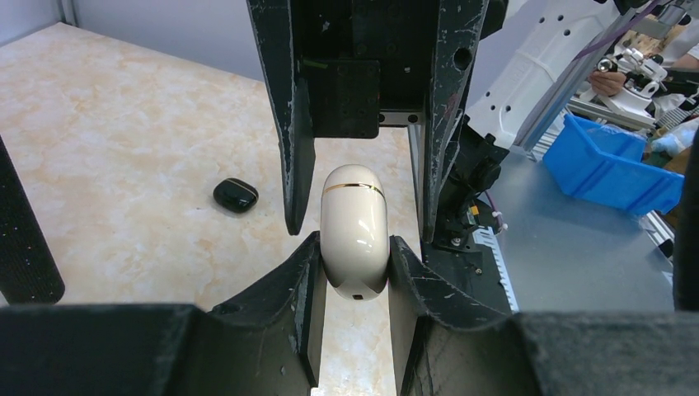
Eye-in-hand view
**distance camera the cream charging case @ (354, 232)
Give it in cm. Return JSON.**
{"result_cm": 10.9}

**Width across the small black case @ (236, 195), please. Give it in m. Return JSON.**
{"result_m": 0.053}

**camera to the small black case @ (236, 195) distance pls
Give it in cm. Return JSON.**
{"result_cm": 45.5}

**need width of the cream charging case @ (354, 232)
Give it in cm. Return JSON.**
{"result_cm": 2.2}

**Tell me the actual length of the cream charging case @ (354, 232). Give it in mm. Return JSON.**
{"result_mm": 45}

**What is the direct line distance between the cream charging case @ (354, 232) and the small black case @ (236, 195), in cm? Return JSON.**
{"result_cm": 37.8}

